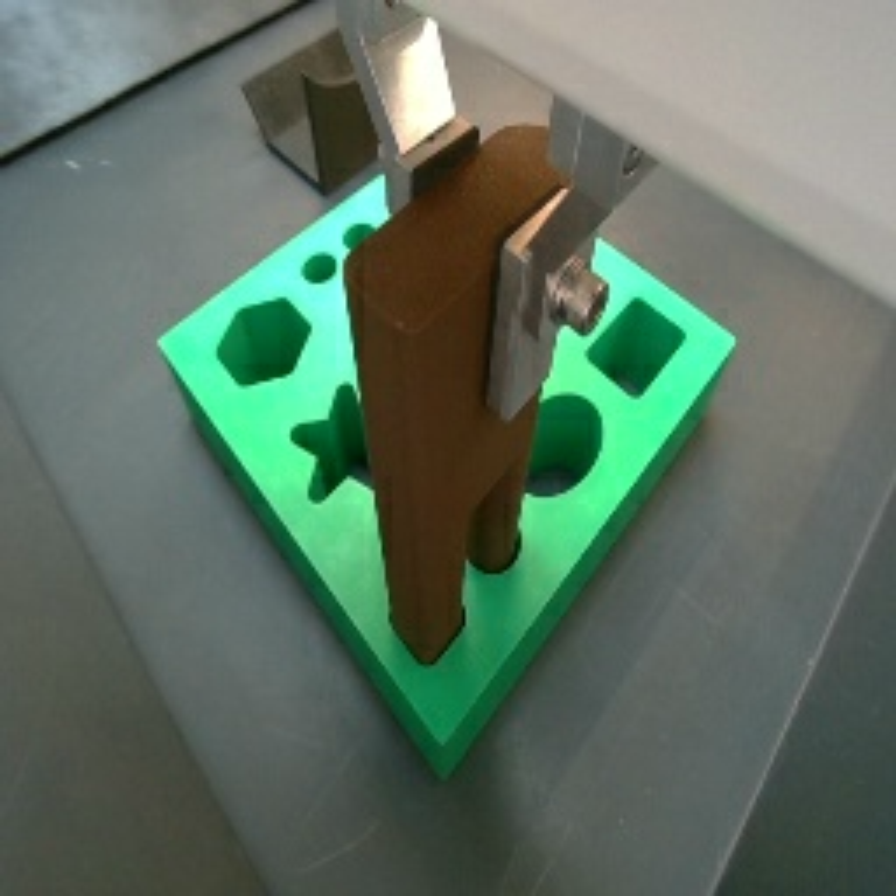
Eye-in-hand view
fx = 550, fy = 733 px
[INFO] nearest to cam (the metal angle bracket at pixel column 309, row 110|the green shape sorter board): the green shape sorter board
